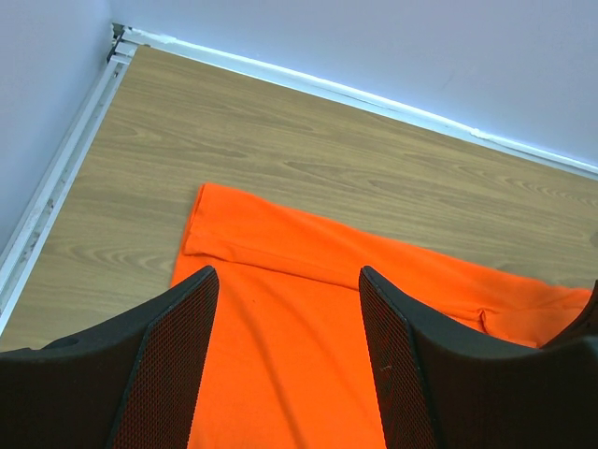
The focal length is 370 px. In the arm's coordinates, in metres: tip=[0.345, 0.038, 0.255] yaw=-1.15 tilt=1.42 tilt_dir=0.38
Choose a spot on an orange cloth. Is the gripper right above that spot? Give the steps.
Orange cloth: pixel (287, 383)
Where the gripper would land: (226, 368)
Gap right in the picture ≈ 0.062 m
Gap up in the picture ≈ -0.011 m
Picture right, in the arm's axes = (cos(yaw), sin(yaw)) = (cos(-1.15), sin(-1.15)) = (0.408, -0.913)
Picture up, in the arm's axes = (-sin(yaw), cos(yaw)) = (0.913, 0.408)
Move = gap right · picture right + gap up · picture up = 0.062 · (0.408, -0.913) + (-0.011) · (0.913, 0.408) = (0.015, -0.061) m
Target = tip + move = (0.345, 0.038) + (0.015, -0.061) = (0.360, -0.023) m
Length of the move = √(0.015² + (-0.061)²) = 0.063 m
Lined up (within 0.02 m)? 0.063 ≥ 0.02, so no
